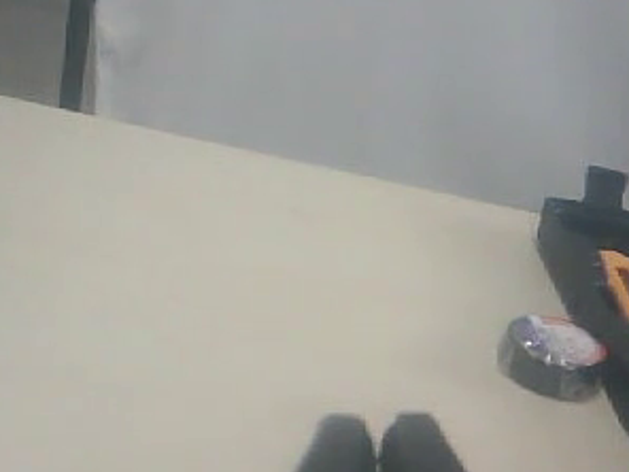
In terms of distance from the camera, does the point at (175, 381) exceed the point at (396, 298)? No
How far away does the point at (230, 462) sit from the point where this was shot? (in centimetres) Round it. 39 cm
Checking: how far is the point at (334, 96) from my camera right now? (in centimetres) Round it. 71 cm
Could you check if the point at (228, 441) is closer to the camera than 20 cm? No
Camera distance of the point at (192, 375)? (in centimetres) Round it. 43 cm
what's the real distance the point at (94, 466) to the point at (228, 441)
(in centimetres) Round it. 5 cm
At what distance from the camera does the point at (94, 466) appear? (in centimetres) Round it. 38 cm
